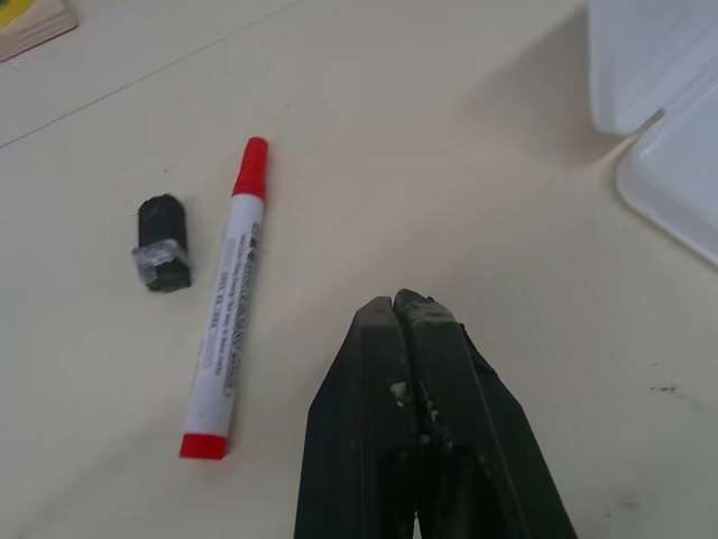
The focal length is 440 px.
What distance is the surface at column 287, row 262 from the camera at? It's 17.7 cm away.
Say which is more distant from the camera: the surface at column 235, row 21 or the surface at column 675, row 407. The surface at column 235, row 21 is further away.
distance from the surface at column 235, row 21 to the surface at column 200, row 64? Straight line: 3.7 cm.
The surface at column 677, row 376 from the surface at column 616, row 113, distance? Around 9.7 cm.
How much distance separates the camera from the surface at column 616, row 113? It's 16.4 cm away.
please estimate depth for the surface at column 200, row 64 Close to 23.7 cm.
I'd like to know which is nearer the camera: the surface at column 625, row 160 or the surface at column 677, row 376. Going with the surface at column 677, row 376.
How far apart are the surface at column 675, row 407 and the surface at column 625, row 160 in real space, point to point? 9.8 cm
